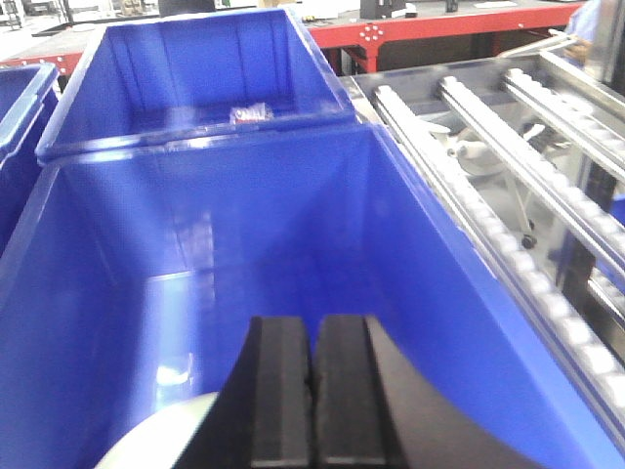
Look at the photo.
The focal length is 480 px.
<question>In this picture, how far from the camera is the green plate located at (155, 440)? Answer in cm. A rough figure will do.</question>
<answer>37 cm or so.</answer>
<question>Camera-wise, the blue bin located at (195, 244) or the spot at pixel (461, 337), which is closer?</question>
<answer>It looks like the spot at pixel (461, 337) is nearer.</answer>
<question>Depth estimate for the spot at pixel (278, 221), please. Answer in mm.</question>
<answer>I'd say 564 mm.</answer>
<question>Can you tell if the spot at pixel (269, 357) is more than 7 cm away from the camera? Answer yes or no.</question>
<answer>yes</answer>
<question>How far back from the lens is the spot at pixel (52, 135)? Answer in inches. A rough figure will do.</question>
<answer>About 21 in from the camera.</answer>
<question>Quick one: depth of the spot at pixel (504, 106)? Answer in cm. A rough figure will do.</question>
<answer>Approximately 107 cm.</answer>
